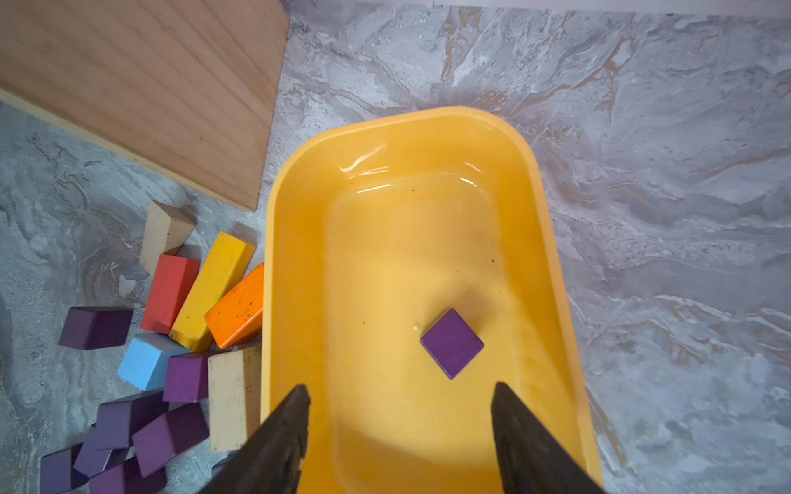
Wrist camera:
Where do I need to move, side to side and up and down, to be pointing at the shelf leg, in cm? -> left: 14.4 cm, then up: 9.2 cm
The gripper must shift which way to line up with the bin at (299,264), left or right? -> left
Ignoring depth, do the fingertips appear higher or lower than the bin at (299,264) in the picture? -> lower
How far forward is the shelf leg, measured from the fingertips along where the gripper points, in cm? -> ~11.8 cm
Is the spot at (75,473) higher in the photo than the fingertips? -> no
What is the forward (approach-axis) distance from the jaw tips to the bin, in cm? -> ~10.0 cm
